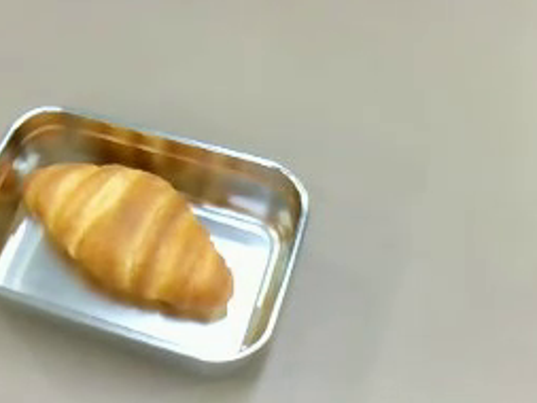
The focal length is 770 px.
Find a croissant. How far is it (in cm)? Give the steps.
Pixel: (119, 219)
Edges: (62, 164), (215, 317)
Size in the image = √((215 - 62)² + (317 - 164)²) = 216 px
Real size ≈ 13.0 cm
Depth = focal length · real size / size in the image = 770 · 13.0 / 216 = 46.3 cm
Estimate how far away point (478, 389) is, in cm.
42.6
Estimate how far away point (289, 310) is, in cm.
45.6
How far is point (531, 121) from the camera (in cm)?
52.2
